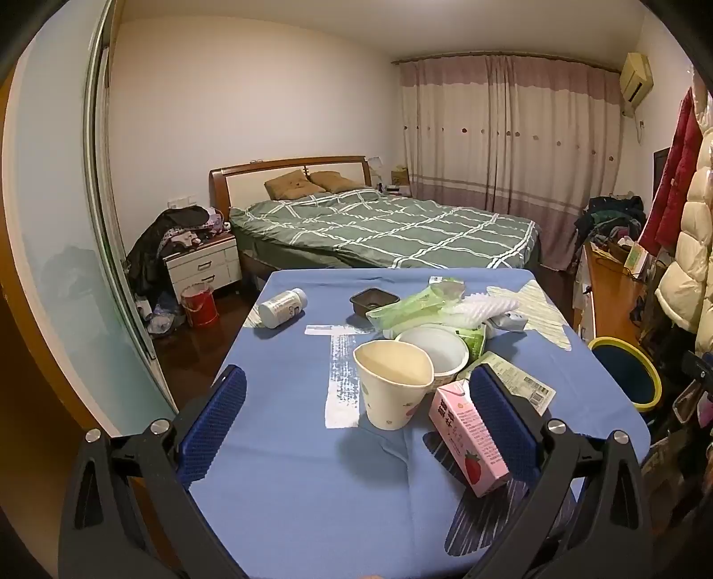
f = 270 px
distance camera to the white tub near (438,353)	0.35 m.
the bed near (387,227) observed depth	1.68 m.
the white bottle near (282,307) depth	0.44 m.
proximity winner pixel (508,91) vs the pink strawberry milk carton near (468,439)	The pink strawberry milk carton near (468,439).
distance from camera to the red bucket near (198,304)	1.65 m.
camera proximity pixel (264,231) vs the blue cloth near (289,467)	The blue cloth near (289,467).
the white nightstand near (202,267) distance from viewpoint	1.78 m.
